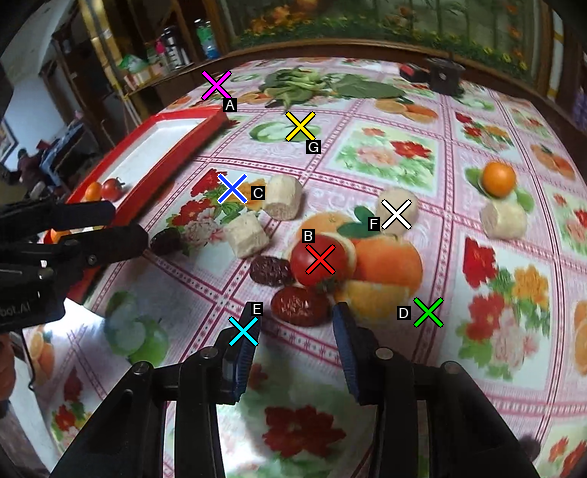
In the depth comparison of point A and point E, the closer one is point E.
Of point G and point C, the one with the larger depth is point G.
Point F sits 0.135 m from the camera.
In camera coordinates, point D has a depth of 0.115 m.
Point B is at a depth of 0.118 m.
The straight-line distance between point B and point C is 0.123 m.
